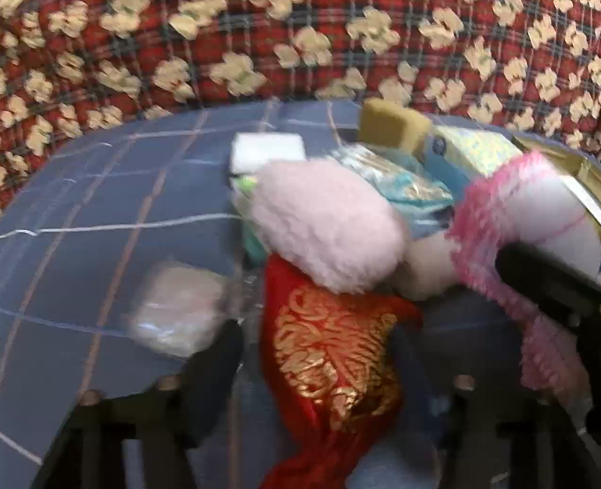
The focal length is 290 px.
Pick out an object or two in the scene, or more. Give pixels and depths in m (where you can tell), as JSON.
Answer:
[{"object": "fluffy pink puff", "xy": [326, 226], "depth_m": 0.106}, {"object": "blue checked cloth", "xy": [64, 259]}]

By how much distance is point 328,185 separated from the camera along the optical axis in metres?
0.118

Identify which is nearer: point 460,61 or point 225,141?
point 225,141

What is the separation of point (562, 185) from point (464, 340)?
0.103 metres

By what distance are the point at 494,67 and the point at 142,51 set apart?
566mm

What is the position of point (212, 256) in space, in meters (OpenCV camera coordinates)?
(-0.057, 0.008, 0.182)

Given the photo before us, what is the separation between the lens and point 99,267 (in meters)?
0.174

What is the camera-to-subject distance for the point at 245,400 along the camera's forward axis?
0.119 metres

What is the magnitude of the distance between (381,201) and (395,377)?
0.077 meters

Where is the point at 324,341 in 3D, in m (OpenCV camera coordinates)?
(0.008, 0.035, 0.101)

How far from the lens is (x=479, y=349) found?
0.443 ft

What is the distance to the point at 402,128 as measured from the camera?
0.238m

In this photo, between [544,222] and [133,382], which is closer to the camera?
[544,222]

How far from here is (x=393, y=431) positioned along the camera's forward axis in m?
0.107

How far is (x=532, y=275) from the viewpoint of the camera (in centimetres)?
7.4

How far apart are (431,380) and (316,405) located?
0.131 ft

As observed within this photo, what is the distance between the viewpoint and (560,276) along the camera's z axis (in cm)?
6.4
